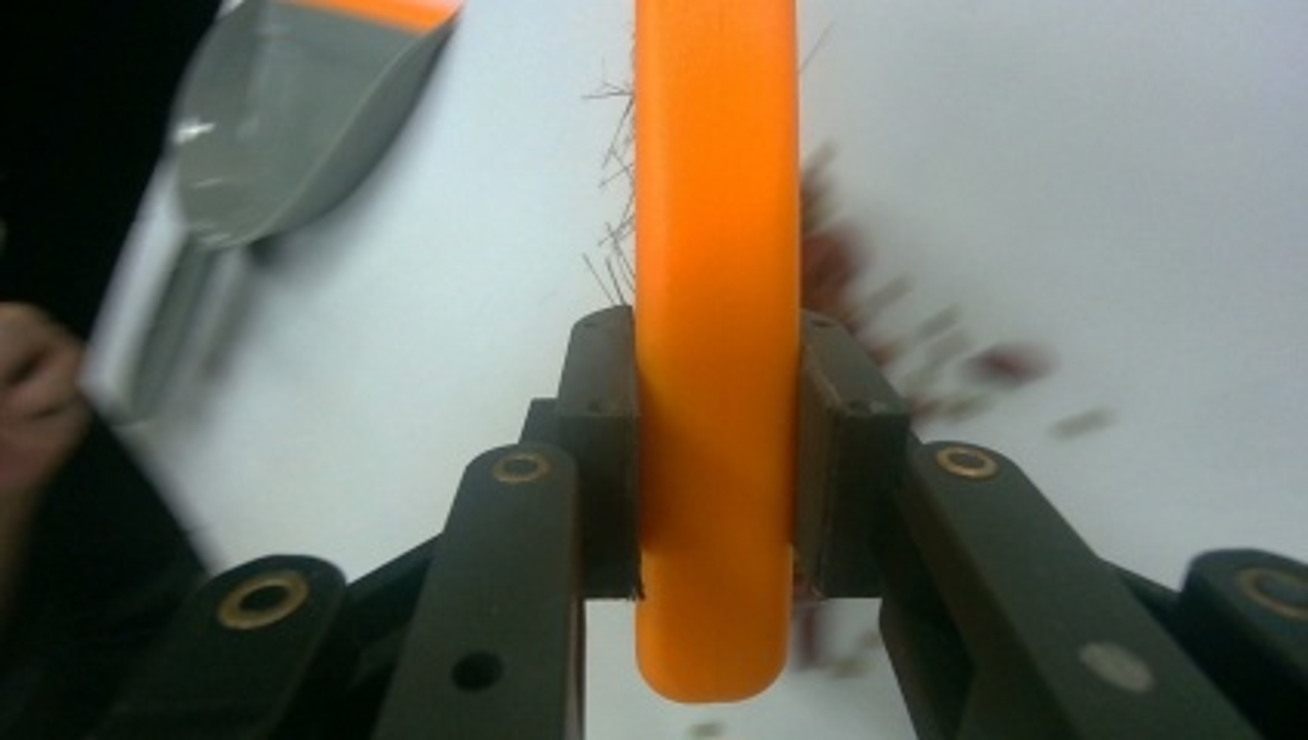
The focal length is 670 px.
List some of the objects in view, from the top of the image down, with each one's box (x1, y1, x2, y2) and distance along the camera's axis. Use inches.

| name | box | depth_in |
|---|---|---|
| gray dustpan | [126, 0, 453, 419] | 14.6 |
| brown debris piece | [916, 305, 962, 339] | 6.8 |
| brown debris piece | [925, 330, 972, 367] | 6.7 |
| brown debris piece | [966, 342, 1055, 385] | 6.4 |
| brown debris piece | [941, 395, 993, 422] | 6.6 |
| brown debris piece | [1049, 407, 1114, 438] | 6.0 |

